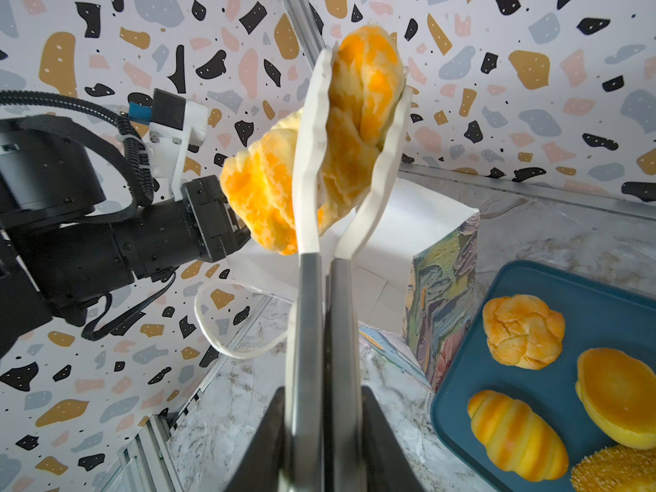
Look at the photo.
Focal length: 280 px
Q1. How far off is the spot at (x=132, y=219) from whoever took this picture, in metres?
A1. Its depth is about 0.227 m.

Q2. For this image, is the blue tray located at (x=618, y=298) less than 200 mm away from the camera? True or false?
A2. False

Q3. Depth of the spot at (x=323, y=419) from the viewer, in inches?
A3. About 2.6 in from the camera.

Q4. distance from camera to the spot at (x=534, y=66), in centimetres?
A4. Depth: 37.6 cm.

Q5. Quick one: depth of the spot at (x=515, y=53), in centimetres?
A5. Roughly 37.9 cm from the viewpoint.

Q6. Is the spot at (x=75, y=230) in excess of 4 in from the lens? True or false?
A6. True

